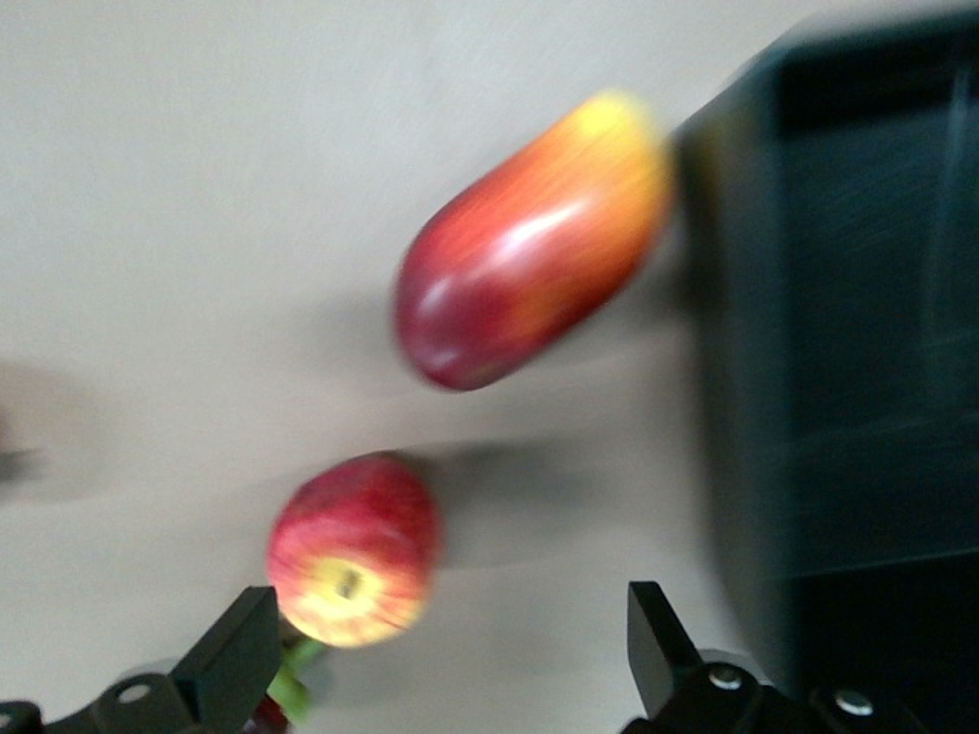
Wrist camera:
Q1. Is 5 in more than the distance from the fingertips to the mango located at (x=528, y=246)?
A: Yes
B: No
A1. A

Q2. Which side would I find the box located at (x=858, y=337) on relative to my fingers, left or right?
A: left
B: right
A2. B

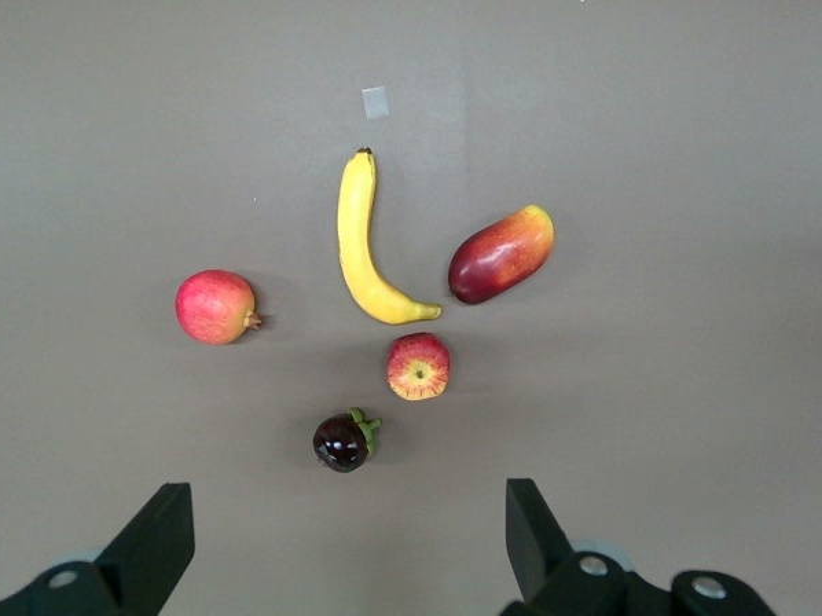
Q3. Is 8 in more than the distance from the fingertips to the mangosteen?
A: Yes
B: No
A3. B

